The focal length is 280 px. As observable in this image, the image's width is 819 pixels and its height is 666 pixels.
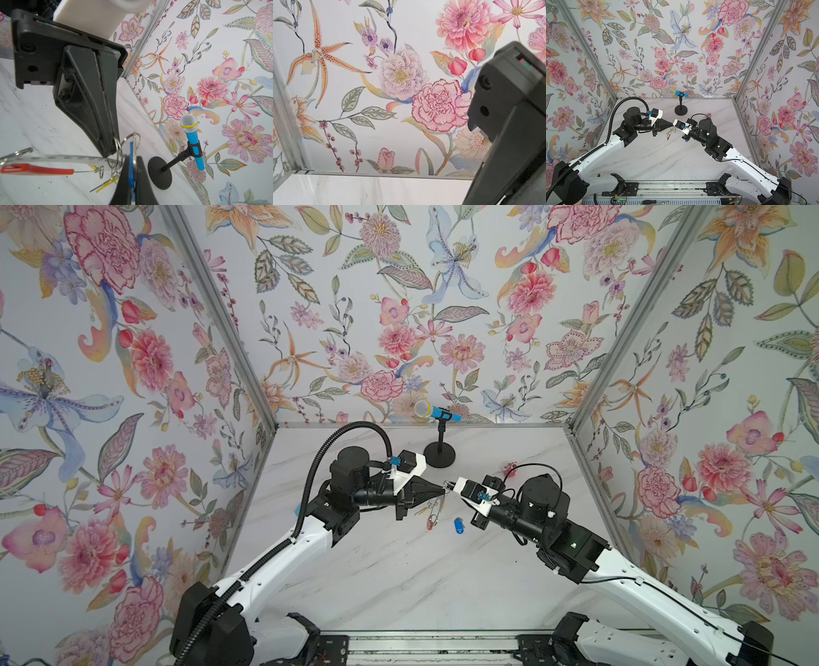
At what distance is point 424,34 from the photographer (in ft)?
2.221

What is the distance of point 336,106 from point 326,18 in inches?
7.83

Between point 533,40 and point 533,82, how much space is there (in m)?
0.547

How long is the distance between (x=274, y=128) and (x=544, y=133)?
828mm

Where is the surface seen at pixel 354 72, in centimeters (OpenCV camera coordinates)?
(-12.2, -6.1, 75.4)

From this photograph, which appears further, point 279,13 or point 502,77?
point 279,13

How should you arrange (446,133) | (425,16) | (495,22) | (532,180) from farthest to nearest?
(446,133) → (425,16) → (495,22) → (532,180)

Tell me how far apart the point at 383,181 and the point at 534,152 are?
64.5 cm

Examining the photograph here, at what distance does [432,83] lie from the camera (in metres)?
0.708

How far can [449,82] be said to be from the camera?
0.697m

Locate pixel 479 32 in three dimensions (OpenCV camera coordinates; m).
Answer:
(0.159, -0.142, 0.641)

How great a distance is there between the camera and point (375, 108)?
0.773 meters

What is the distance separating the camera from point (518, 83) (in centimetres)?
12.2

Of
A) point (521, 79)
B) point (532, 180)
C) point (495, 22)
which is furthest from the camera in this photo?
point (495, 22)

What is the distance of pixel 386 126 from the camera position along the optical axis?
0.784 m

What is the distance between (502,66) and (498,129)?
36mm

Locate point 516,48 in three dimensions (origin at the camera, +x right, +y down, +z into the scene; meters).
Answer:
(0.053, -0.025, 0.138)

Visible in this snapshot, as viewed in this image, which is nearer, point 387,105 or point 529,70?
point 529,70

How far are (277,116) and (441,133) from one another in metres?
0.427

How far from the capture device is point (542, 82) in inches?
4.89

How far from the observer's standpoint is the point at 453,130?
0.735m

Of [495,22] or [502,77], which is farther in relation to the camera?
[495,22]

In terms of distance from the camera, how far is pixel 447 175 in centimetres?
78.6
